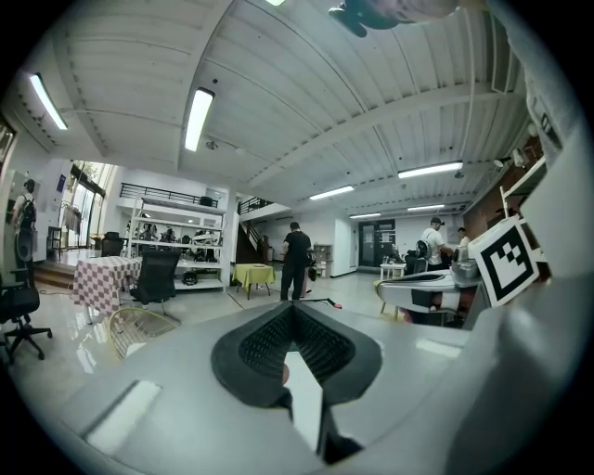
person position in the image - (298,263)
